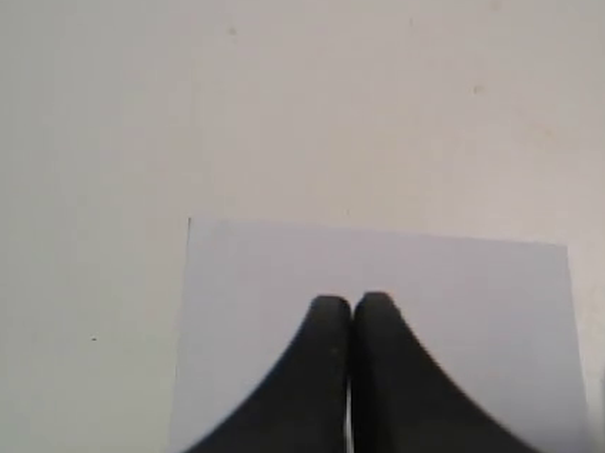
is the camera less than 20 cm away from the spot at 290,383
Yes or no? yes
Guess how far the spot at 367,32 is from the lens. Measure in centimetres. 42.0 cm
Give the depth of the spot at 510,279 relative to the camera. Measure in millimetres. 388 mm
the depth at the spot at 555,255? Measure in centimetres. 39.9 cm
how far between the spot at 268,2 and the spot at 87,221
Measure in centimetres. 16.7 cm
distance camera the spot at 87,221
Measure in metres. 0.351 m
